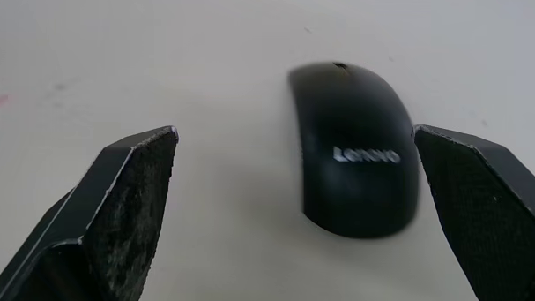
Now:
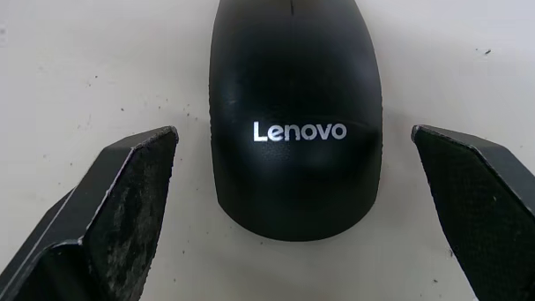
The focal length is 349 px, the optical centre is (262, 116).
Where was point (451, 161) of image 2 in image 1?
on the gripper
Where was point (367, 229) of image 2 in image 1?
[393, 249]
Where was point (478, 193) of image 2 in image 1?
on the gripper
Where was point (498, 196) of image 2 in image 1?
on the gripper
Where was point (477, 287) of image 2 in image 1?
on the gripper
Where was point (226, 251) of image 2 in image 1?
[286, 255]
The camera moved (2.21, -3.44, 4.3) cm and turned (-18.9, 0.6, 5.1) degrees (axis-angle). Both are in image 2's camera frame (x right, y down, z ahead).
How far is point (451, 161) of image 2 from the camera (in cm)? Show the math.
In image 1: it moves with the camera, so can't triangulate
Depth: about 8.2 cm
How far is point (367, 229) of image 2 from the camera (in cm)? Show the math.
In image 1: (393, 249)
Lens distortion: small
Corrected for the turn = (393, 249) rotated by (18.9, -0.6, -5.1) degrees = (387, 117)
Shift in y = 117 - 229 = -112 px
Pixels from centre = 117 - 116 = 1 px
Depth = (focal length * move down - pixels from centre * move ahead) / shift = (349 * (-3.44) - 1 * 4.3) / (-112) = (-1200.56 - 4.3) / (-112) = -1204.86 / (-112) = 10.8 cm
